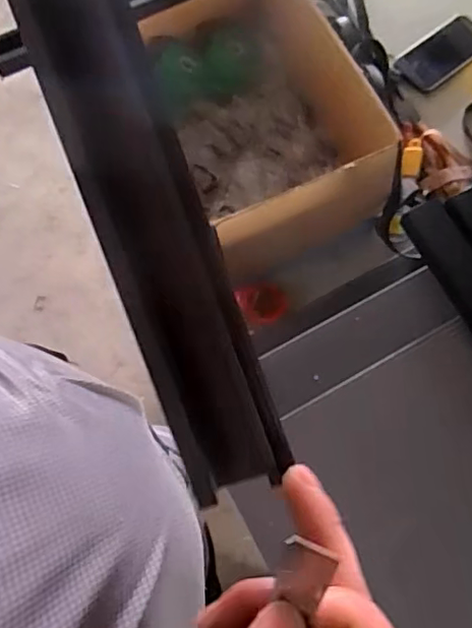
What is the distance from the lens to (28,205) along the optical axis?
1751 mm

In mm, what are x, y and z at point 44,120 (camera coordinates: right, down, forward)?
(-557, -570, 1794)

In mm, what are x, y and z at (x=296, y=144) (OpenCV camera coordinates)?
(84, -232, 801)

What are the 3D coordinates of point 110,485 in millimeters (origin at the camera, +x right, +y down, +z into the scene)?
(-65, 90, 316)

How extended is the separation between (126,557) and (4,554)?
6.9 cm

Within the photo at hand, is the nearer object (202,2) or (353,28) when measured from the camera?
(202,2)

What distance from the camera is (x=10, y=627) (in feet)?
0.754

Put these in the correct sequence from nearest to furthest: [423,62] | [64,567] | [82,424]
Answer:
[64,567]
[82,424]
[423,62]

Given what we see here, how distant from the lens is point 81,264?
5.517ft

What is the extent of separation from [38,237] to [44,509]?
1549 millimetres

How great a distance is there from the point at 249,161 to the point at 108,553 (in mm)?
605

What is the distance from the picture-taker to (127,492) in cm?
32.5

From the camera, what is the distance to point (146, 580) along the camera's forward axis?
30.5 centimetres

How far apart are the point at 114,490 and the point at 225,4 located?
650 millimetres

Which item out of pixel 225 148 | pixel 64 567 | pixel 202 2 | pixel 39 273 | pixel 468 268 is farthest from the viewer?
pixel 39 273

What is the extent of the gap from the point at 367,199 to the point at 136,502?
46.2cm

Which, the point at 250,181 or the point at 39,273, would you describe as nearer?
the point at 250,181

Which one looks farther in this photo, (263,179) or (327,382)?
(263,179)

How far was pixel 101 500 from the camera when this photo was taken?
303 mm

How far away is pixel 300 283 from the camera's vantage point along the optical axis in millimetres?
768

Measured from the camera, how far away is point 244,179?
0.789 meters

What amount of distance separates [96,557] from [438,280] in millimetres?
385

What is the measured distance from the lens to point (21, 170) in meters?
1.778
